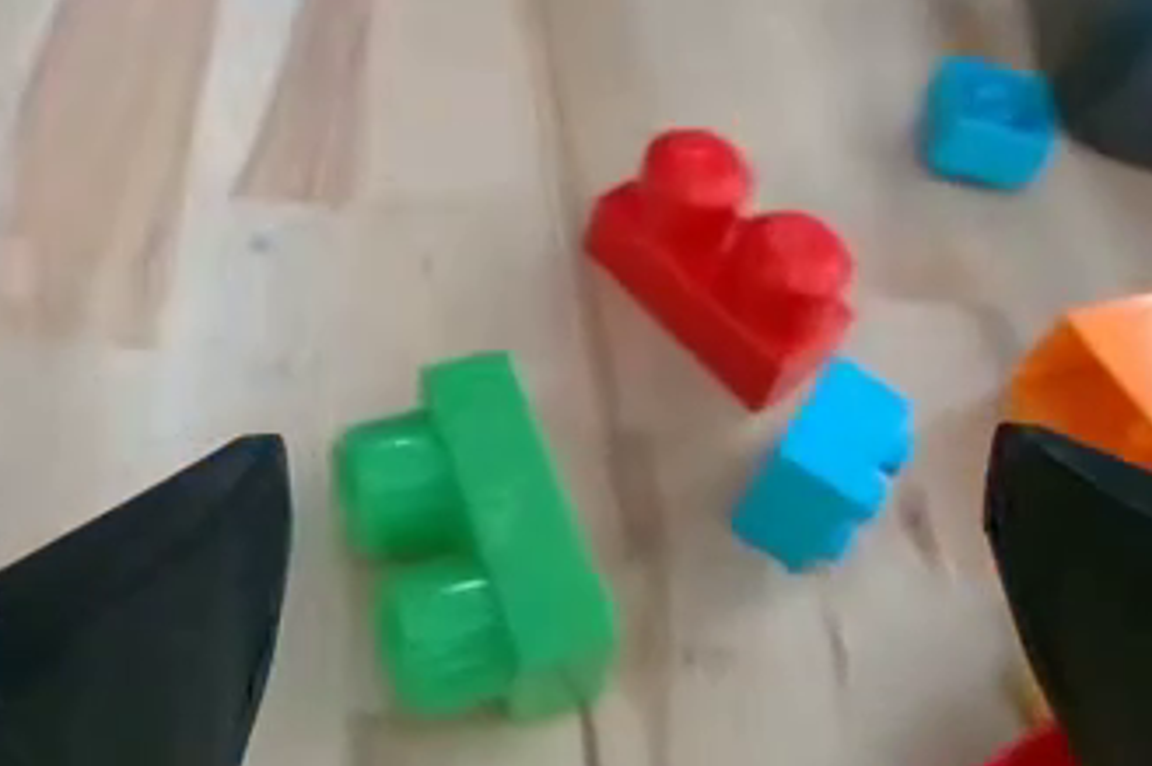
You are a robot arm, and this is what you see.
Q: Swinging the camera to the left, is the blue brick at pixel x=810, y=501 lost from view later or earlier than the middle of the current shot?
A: earlier
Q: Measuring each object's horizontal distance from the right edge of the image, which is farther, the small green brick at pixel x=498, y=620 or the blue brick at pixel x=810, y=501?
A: the small green brick
